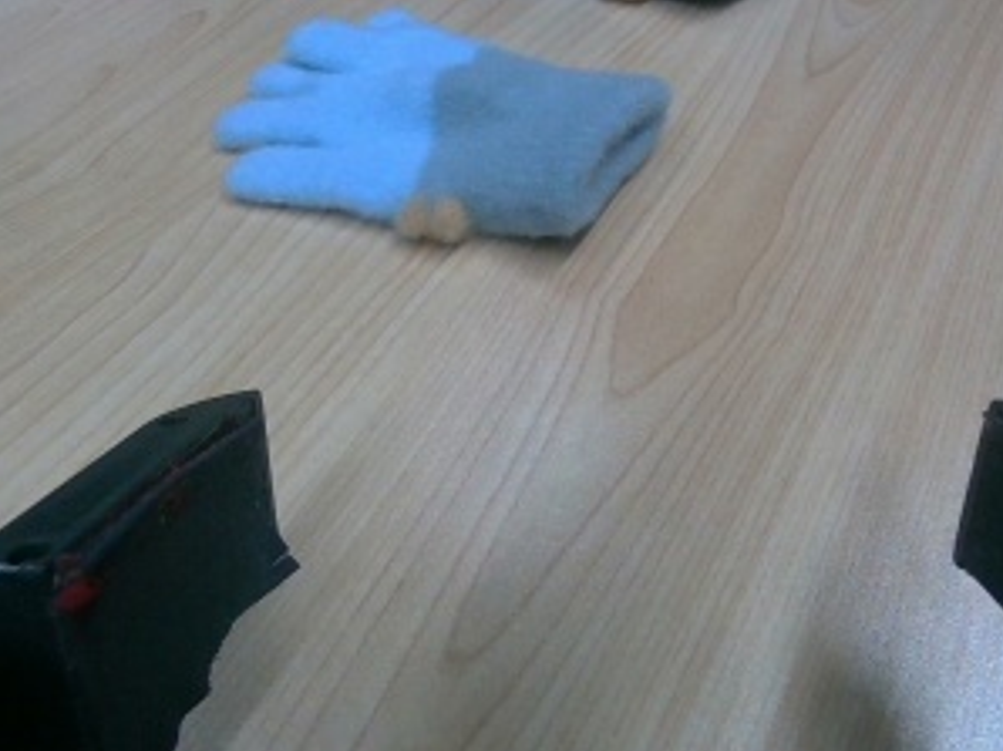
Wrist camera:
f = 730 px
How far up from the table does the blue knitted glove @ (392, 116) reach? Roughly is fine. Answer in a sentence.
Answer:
Its top is 2cm up.
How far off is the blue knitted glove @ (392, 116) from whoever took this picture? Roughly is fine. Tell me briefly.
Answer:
19cm from the camera.
